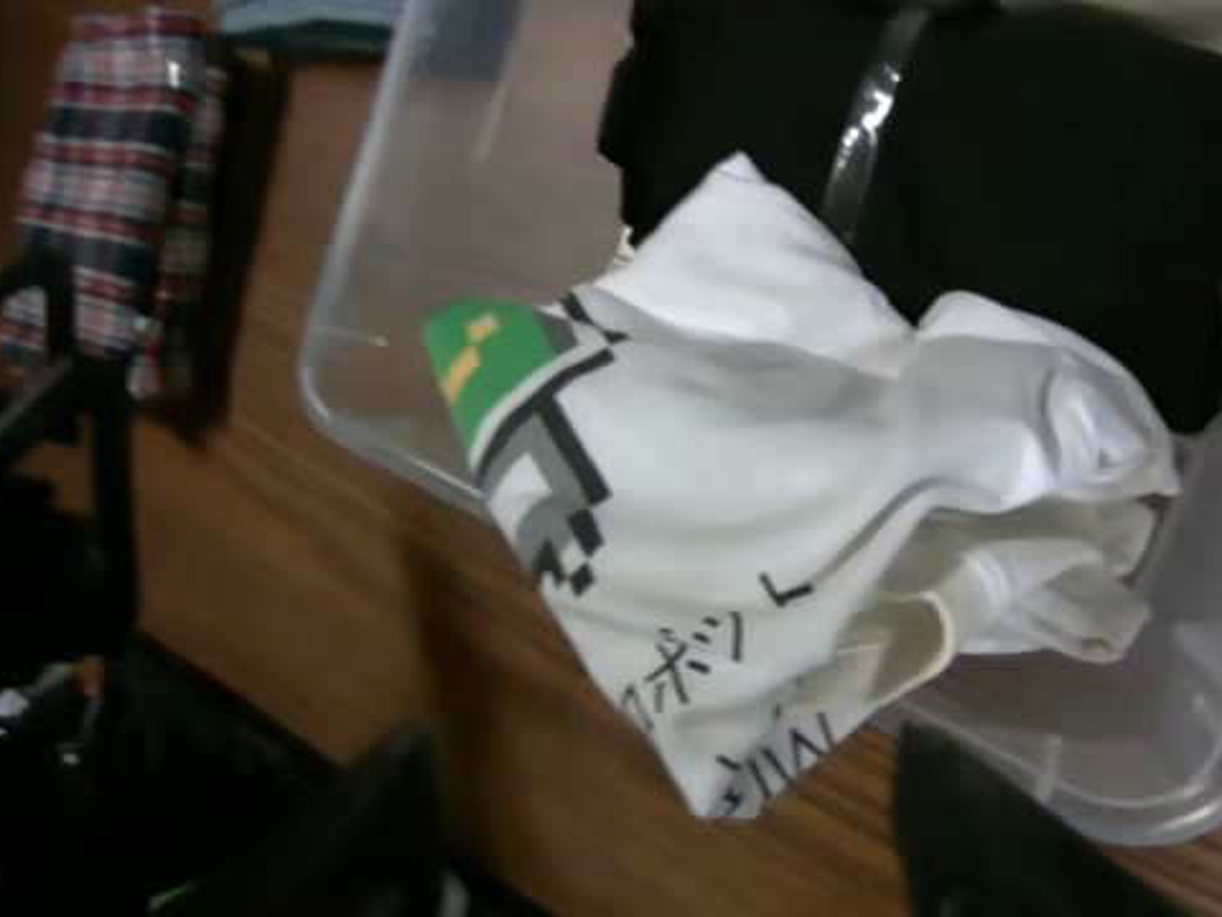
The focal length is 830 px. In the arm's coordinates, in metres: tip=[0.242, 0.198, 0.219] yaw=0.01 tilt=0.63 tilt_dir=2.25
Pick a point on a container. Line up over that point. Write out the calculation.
Container: pixel (1139, 739)
Where the gripper would land: (827, 663)
Gap right in the picture ~ 0.054 m
Gap up in the picture ~ -0.023 m
Picture right, in the arm's axes = (cos(yaw), sin(yaw)) = (cos(0.01), sin(0.01)) = (1.000, 0.010)
Picture up, in the arm's axes = (-sin(yaw), cos(yaw)) = (-0.010, 1.000)
Move = gap right * picture right + gap up * picture up = 0.054 * (1.000, 0.010) + (-0.023) * (-0.010, 1.000) = (0.054, -0.022) m
Goal = tip + move = (0.242, 0.198) + (0.054, -0.022) = (0.296, 0.176) m
Distance to move = sqrt(0.054**2 + (-0.022)**2) = 0.058 m
Lined up before the move (within 0.02 m)? 0.058 >= 0.02, so no
